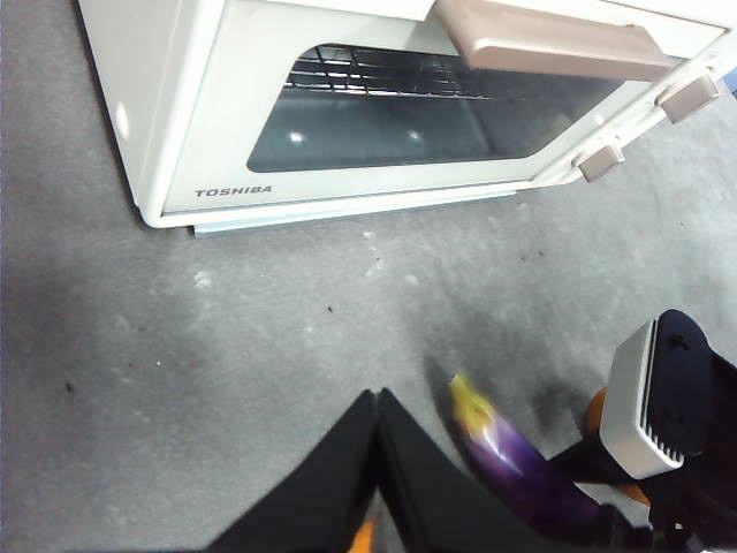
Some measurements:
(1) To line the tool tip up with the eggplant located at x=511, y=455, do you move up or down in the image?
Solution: Down
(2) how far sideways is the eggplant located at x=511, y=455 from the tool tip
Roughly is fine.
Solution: Right 0.08 metres
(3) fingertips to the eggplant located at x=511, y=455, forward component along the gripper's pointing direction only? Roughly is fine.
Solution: 0.15 metres
